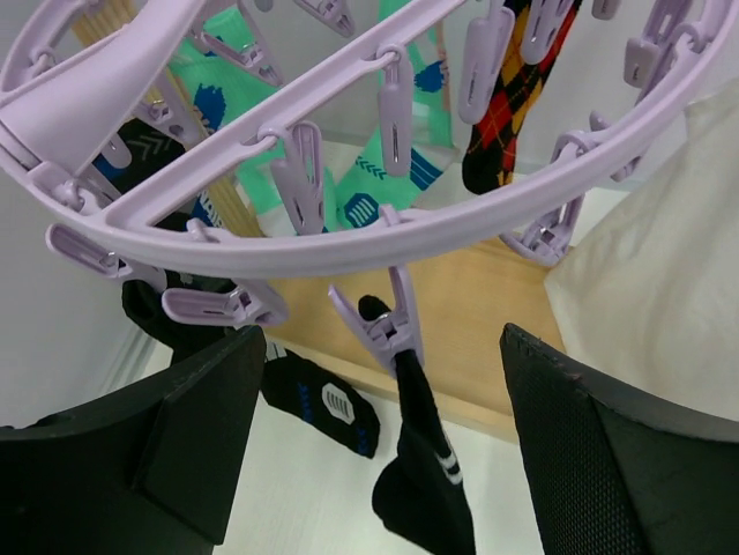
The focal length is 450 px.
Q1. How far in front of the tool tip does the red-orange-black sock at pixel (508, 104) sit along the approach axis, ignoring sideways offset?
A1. Still 270 mm.

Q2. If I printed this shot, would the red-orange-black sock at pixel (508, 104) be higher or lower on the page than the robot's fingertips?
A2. In the shot, the red-orange-black sock at pixel (508, 104) appears higher than the robot's fingertips.

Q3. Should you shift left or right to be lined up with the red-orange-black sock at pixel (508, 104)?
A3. My answer: right.

